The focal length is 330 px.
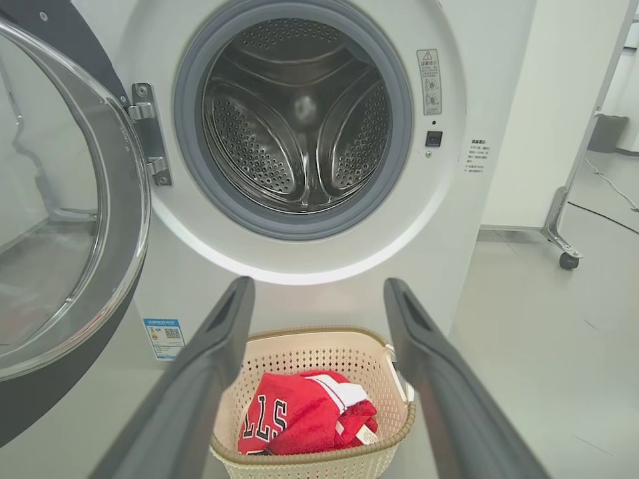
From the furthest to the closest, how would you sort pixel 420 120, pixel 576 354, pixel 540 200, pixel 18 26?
pixel 540 200 → pixel 576 354 → pixel 420 120 → pixel 18 26

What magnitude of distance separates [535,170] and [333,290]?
910 millimetres

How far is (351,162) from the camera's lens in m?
0.501

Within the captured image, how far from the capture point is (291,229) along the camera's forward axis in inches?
20.33

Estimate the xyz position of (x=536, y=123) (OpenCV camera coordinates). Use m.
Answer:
(0.665, -0.357, 0.992)

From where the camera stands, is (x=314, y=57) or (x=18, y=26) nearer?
(x=18, y=26)

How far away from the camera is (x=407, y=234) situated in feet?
1.645

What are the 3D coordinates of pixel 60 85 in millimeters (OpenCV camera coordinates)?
(-224, -134, 283)

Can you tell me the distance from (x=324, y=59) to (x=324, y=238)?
256mm

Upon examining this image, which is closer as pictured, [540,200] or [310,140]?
[310,140]

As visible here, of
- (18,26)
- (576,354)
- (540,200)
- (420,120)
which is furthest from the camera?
(540,200)

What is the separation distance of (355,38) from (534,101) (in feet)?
2.722

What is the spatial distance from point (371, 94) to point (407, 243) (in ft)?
0.734

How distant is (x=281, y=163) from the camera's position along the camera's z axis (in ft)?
1.735

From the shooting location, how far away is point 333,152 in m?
0.507

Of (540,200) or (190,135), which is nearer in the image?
(190,135)

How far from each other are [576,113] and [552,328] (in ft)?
2.176

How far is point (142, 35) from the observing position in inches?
15.59

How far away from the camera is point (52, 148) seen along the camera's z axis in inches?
11.86

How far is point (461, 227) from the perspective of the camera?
494 mm

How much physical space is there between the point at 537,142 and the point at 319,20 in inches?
36.32

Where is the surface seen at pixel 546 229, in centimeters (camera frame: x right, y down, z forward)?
(80.9, -3.4, 113.8)

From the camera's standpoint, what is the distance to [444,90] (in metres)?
0.423
